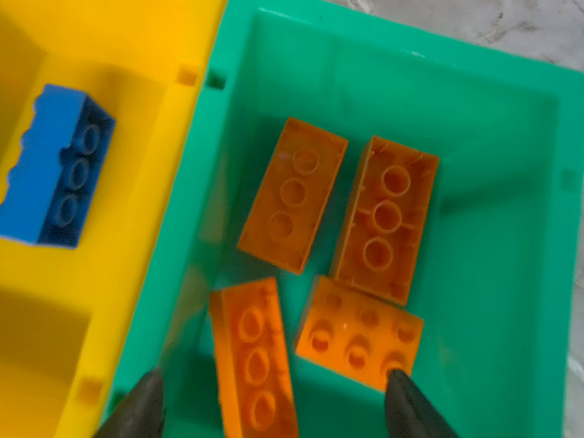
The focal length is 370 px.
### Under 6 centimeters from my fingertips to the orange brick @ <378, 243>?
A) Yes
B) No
B

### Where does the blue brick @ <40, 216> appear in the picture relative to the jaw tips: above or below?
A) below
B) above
B

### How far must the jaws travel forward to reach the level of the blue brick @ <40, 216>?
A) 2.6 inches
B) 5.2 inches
A

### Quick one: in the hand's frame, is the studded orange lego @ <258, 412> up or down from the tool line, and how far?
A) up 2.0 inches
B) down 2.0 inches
B

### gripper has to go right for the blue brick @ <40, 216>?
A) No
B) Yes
A

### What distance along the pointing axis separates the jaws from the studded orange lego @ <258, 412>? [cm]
2.9 centimeters

